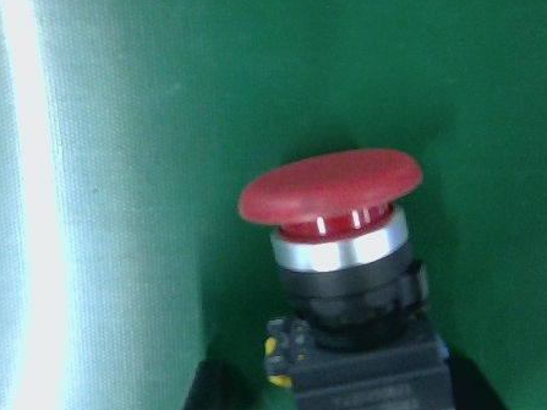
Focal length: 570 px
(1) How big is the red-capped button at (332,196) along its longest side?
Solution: The maximum extent of the red-capped button at (332,196) is roughly 4.0 centimetres.
